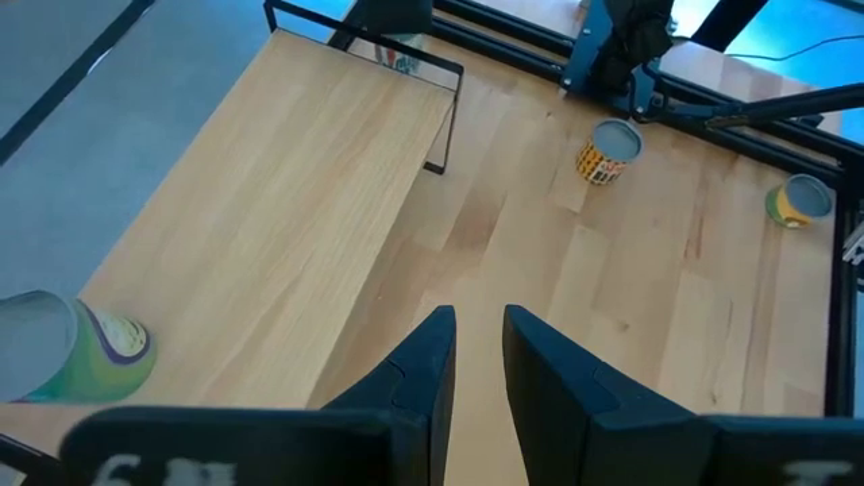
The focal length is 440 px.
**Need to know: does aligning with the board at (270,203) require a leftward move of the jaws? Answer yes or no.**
Yes.

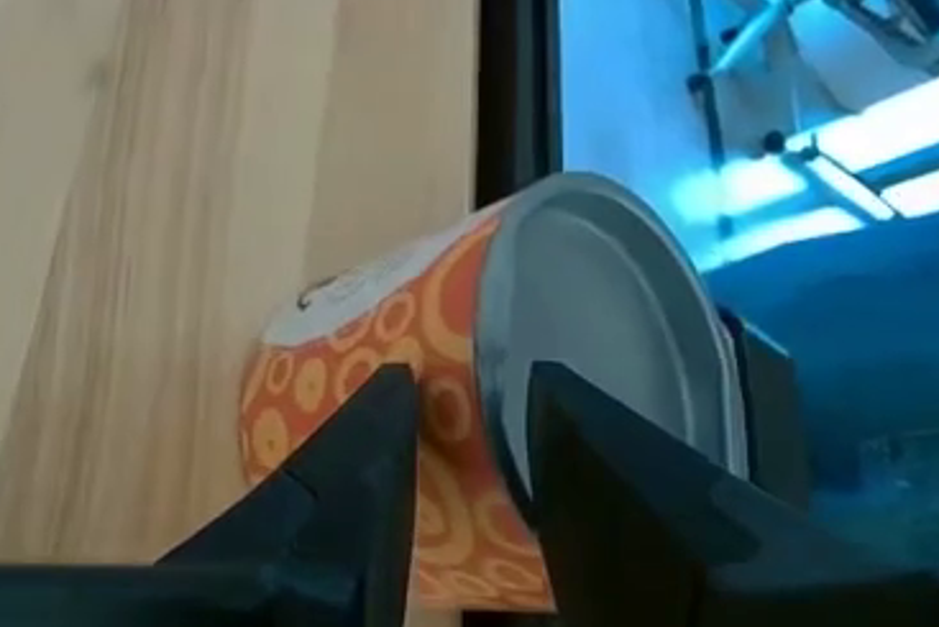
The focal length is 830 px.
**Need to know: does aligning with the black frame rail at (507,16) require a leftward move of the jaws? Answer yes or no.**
No.

